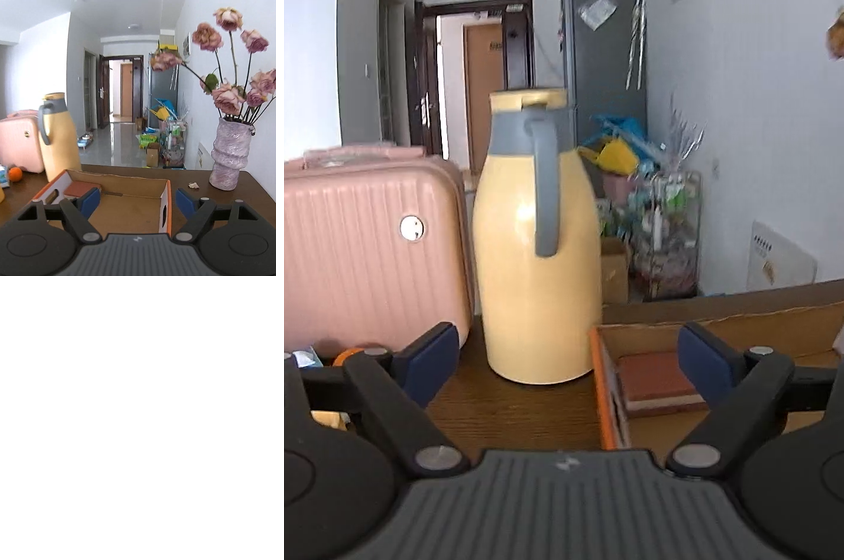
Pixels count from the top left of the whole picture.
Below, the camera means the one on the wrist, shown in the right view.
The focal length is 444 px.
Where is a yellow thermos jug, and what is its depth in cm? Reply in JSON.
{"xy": [537, 238], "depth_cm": 39.3}
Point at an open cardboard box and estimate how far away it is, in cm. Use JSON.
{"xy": [750, 327], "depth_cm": 45.4}
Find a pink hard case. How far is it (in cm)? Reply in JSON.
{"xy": [348, 250], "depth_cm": 43.6}
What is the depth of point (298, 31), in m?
2.131
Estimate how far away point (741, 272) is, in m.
1.666
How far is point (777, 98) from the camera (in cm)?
130.8
